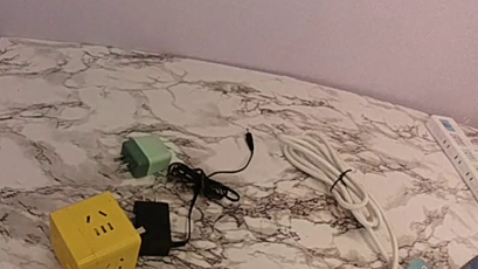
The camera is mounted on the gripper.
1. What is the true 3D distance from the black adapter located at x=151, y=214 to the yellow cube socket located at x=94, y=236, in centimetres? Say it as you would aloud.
Eight centimetres
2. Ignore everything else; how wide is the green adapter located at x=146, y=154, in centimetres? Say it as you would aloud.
Five centimetres
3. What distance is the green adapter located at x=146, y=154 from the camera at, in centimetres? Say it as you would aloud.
Forty-three centimetres
